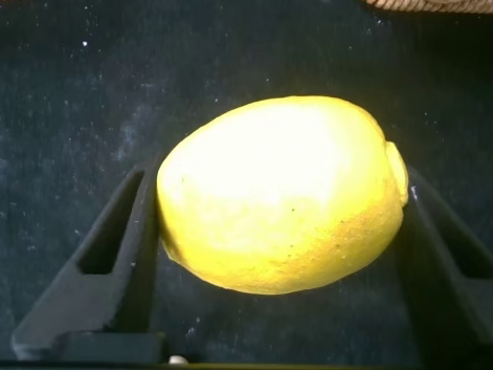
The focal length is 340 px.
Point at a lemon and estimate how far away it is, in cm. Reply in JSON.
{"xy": [283, 180], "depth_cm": 8.5}
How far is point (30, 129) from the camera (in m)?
0.15
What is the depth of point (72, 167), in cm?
14.7
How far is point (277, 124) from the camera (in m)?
0.09
